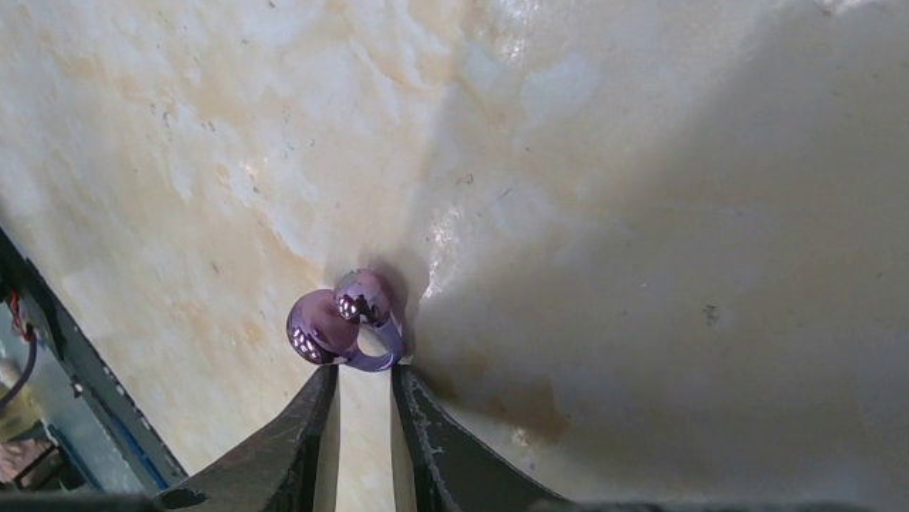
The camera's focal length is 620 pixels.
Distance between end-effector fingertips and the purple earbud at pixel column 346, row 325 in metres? 0.015
